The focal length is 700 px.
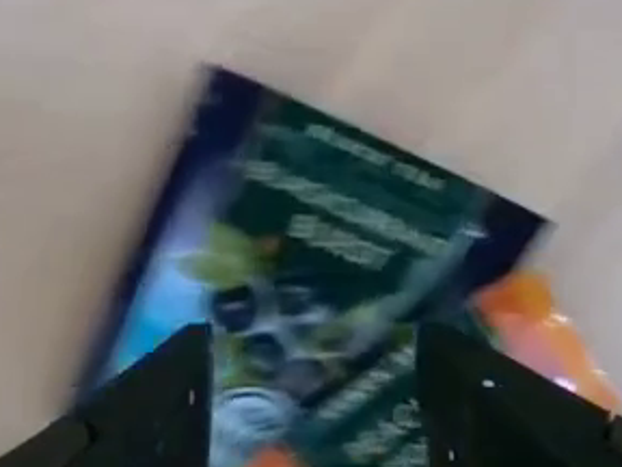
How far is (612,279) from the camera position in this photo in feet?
0.493

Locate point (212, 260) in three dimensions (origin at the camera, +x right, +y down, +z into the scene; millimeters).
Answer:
(-19, 5, 133)

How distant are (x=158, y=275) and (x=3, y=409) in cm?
4.2

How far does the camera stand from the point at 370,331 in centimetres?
13.9

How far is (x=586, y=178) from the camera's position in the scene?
14.6cm

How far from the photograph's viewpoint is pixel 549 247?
5.80 inches

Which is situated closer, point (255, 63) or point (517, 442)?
point (517, 442)

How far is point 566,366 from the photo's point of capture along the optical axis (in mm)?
146

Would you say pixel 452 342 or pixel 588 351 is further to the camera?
pixel 588 351

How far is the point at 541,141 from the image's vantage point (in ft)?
0.472

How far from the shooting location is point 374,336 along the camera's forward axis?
13.9 cm

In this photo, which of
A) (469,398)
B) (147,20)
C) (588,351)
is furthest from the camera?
(588,351)

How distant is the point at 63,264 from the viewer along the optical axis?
0.132 m

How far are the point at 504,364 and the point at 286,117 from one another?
0.205 feet

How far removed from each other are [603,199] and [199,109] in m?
0.083

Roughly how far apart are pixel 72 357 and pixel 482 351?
8.1 centimetres

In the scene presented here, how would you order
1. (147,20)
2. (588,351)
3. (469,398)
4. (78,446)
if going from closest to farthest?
(78,446)
(469,398)
(147,20)
(588,351)

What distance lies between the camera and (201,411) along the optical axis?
0.310 feet

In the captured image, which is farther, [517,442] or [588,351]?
[588,351]

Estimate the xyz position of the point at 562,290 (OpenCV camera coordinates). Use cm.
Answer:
(5.1, 1.2, 14.9)

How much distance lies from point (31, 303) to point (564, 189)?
10.8 centimetres

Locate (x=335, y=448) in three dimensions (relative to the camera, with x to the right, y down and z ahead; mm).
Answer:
(5, 43, 141)

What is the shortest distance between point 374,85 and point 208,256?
0.151ft
